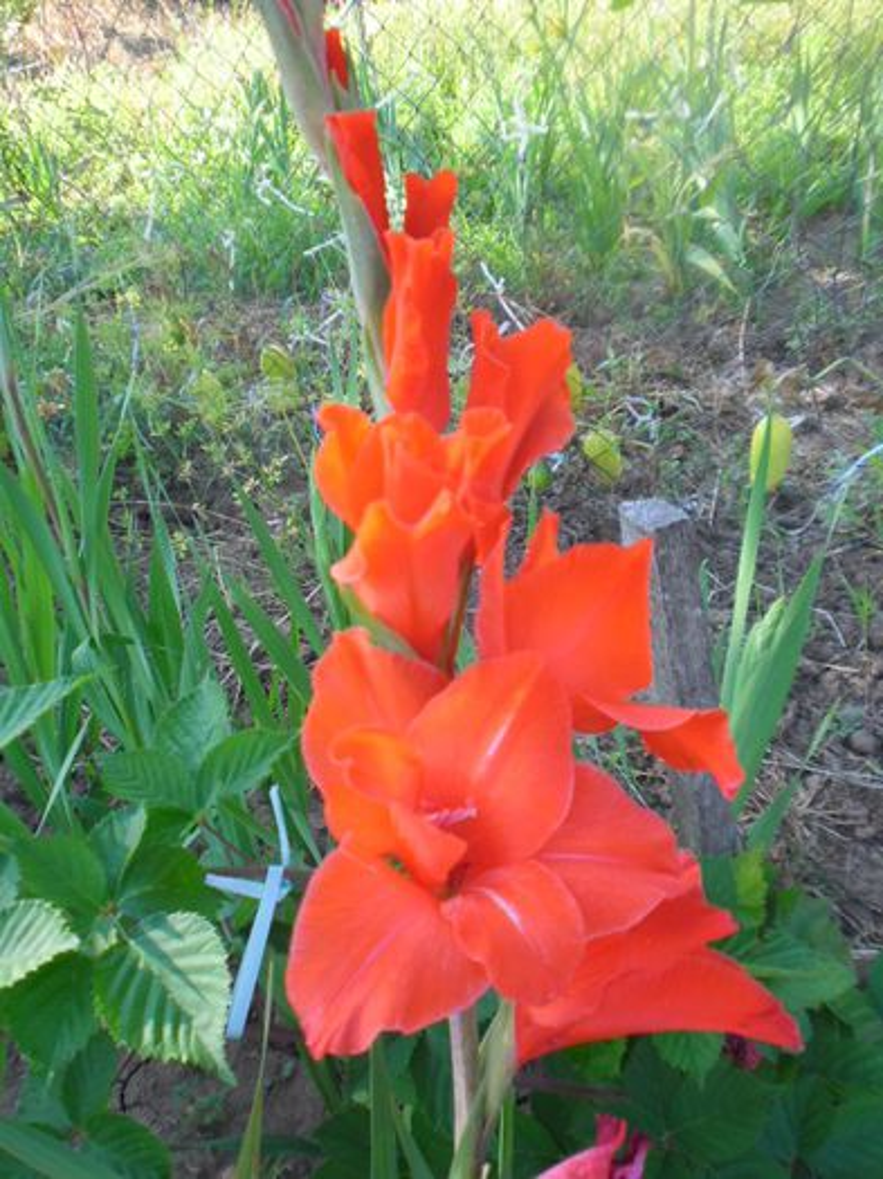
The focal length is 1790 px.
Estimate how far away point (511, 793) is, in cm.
69.0
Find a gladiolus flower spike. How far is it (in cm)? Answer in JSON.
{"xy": [493, 728], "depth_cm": 68.8}
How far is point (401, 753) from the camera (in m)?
0.678
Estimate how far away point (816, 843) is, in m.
1.495
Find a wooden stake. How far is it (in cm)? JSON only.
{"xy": [684, 661], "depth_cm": 117.9}
